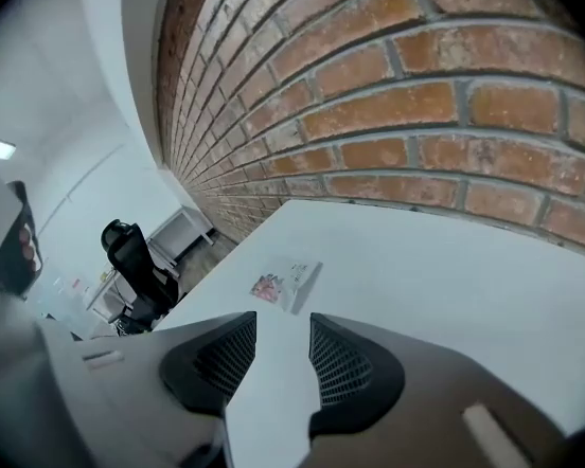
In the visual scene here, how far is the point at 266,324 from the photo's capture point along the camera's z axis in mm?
186

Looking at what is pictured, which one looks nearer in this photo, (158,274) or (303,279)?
(303,279)

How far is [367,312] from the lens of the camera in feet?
0.491

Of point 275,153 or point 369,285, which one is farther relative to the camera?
point 275,153

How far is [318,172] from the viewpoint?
1.022ft

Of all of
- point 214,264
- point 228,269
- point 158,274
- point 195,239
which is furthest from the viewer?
point 195,239

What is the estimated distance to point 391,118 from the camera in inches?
6.28

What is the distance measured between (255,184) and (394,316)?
0.517 metres

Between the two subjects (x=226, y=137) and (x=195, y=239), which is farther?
(x=195, y=239)

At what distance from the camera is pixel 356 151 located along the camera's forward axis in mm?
228

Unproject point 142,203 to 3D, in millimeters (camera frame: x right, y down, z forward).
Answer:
(-2180, -463, 1771)

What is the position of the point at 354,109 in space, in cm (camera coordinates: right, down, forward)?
(8.7, -17.3, 18.3)

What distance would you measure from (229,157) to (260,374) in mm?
602

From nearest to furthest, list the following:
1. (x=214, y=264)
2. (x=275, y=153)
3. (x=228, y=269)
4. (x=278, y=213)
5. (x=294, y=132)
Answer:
(x=294, y=132) → (x=228, y=269) → (x=275, y=153) → (x=278, y=213) → (x=214, y=264)

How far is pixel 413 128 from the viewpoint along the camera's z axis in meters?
0.150

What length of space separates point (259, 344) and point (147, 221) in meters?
2.712

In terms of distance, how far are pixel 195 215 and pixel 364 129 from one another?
270.8 cm

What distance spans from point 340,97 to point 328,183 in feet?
0.530

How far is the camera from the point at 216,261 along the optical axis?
6.318ft

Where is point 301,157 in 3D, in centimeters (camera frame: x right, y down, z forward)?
(1.9, -15.9, 31.3)

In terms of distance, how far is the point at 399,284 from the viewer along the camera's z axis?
156 millimetres

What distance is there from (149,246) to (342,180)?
114.54 inches

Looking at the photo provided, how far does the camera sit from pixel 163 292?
971 mm
